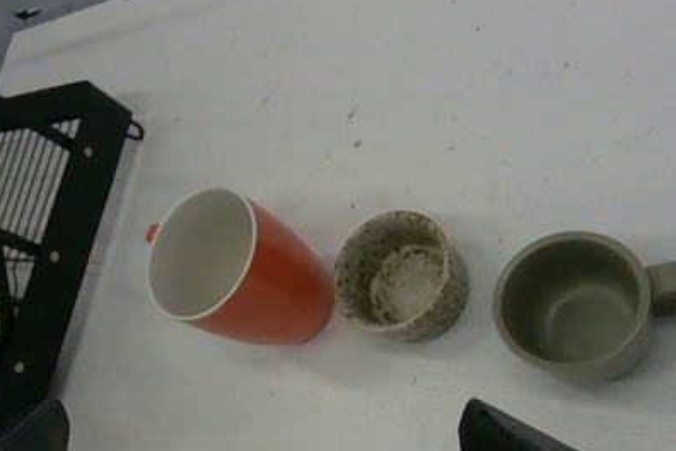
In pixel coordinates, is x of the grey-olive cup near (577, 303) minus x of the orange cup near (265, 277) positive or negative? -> Positive
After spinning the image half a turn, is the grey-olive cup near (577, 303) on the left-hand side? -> Yes
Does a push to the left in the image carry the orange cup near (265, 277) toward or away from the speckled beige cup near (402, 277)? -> Away from
